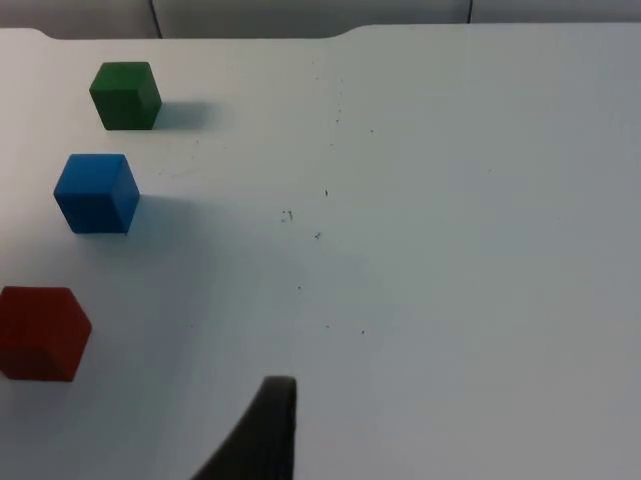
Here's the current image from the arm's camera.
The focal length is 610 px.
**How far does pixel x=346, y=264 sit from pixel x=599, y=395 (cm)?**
20.8

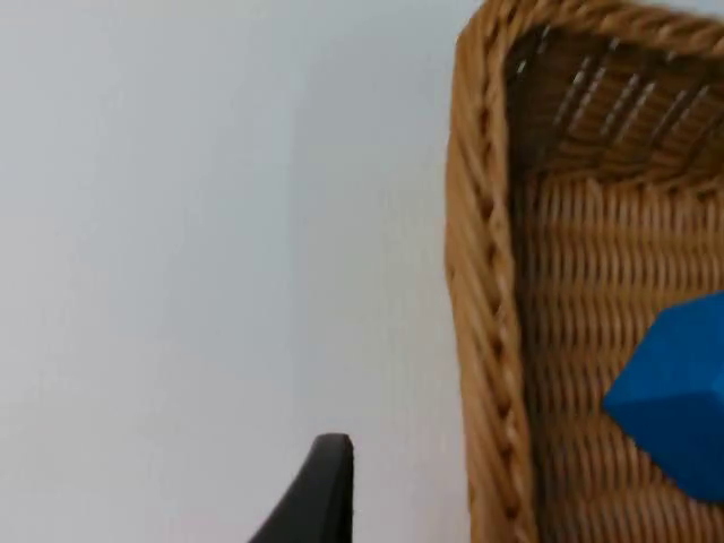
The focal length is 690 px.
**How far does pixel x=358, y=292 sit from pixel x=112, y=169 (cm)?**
9.2

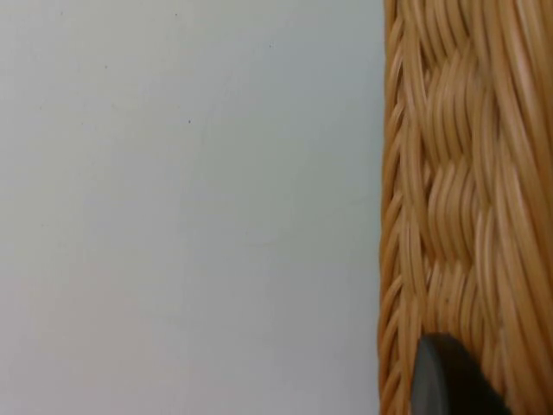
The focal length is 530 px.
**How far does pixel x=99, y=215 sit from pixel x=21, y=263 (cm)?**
3.7

